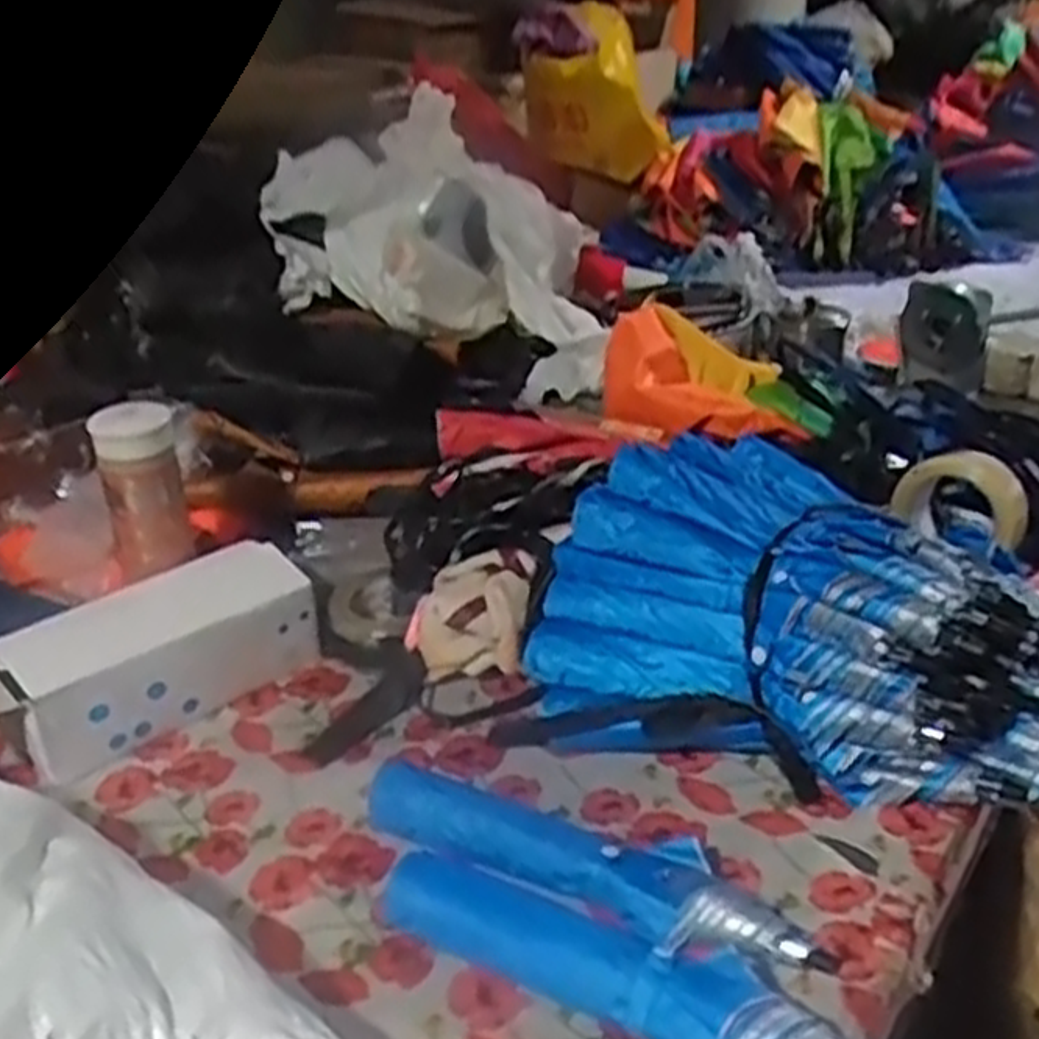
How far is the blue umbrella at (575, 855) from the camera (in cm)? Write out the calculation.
Opposite edges: (380, 768), (835, 968)
Real span ≈ 33.3 cm
Span in the image = sqrt((835 - 380)^2 + (968 - 768)^2) = 497 px
Focal length ≈ 1130 px
Depth = focal length * real span / span in the image = 1130 * 33.3 / 497 = 75.7 cm
